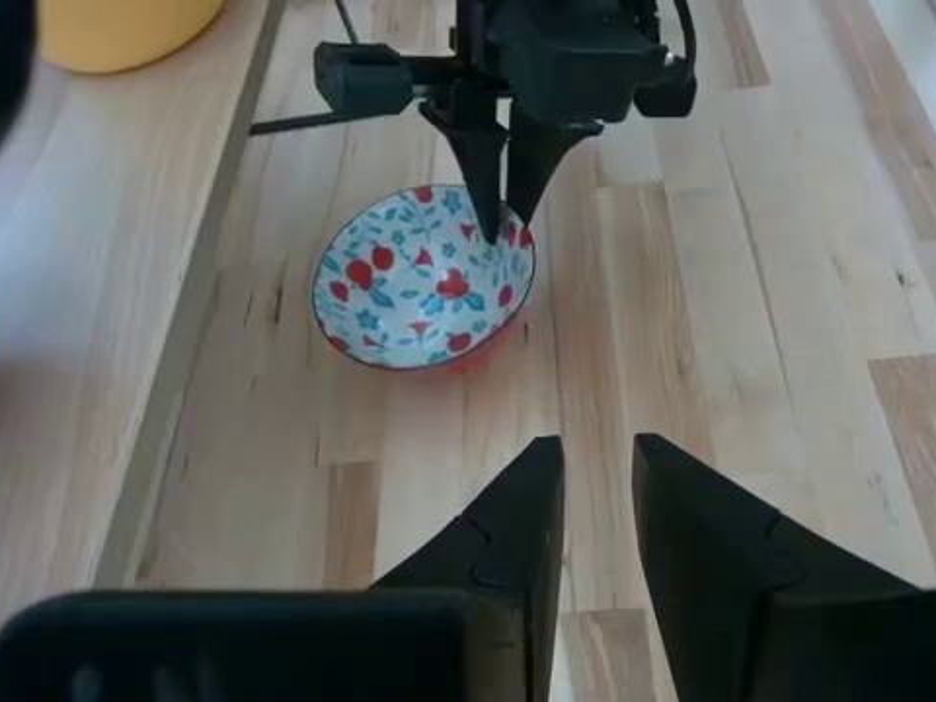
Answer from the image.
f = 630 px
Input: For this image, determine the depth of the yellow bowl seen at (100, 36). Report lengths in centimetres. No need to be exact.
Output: 28 centimetres
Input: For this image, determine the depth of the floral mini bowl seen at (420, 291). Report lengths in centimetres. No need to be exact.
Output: 38 centimetres
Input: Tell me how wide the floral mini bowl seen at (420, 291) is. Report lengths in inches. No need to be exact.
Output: 5 inches
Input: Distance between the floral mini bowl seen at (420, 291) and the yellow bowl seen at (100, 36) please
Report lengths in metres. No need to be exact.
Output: 0.19 metres
